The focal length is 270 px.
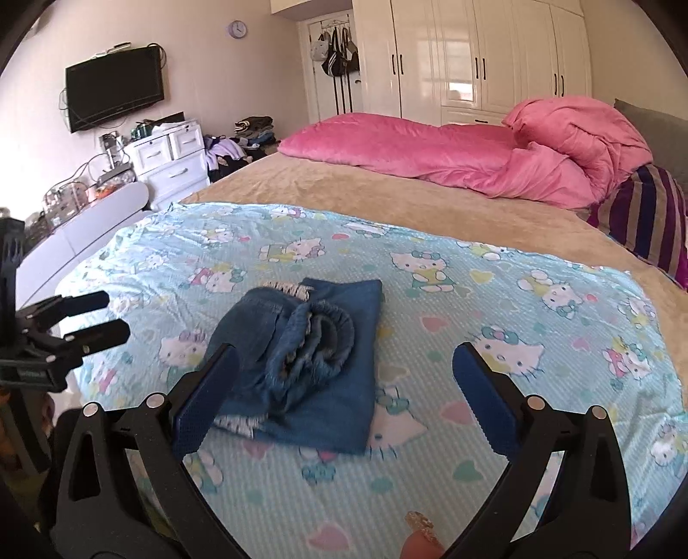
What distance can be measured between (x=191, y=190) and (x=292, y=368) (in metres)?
1.79

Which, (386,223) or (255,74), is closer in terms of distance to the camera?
(386,223)

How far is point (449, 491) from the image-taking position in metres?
0.15

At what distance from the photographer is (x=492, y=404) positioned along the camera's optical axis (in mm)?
69

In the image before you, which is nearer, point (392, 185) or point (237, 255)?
point (237, 255)

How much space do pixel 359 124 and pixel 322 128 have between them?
0.19m

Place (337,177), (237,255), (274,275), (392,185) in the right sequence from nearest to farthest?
(274,275)
(237,255)
(392,185)
(337,177)

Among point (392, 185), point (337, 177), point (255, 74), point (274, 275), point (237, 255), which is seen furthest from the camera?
point (255, 74)

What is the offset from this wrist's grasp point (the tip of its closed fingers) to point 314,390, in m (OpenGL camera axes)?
(-0.029, -0.074, -0.107)

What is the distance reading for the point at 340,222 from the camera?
56.7cm

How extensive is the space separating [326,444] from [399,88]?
2756mm

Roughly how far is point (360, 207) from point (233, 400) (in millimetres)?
526

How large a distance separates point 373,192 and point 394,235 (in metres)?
0.27

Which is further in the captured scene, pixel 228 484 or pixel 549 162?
pixel 549 162

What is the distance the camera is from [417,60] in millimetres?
1800

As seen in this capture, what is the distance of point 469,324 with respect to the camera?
0.31m

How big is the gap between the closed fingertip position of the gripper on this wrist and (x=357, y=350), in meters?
0.15

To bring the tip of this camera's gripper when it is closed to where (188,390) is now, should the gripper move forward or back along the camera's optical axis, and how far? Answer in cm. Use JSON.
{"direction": "back", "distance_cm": 6.0}

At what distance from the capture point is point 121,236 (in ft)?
2.14

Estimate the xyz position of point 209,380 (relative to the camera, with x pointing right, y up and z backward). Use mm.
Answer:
(-47, -37, -79)

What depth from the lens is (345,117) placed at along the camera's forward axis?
1222mm

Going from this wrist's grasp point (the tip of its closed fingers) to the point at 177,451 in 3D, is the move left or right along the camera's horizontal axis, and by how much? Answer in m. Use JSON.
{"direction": "left", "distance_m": 0.049}

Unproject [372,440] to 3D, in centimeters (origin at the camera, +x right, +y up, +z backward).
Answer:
(2.7, -15.1, -20.6)

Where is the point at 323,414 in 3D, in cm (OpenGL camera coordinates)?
(-1.8, -12.6, -21.7)

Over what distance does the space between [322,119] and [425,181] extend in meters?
2.98

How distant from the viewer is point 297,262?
18.27 inches

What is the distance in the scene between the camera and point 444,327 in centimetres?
31.4
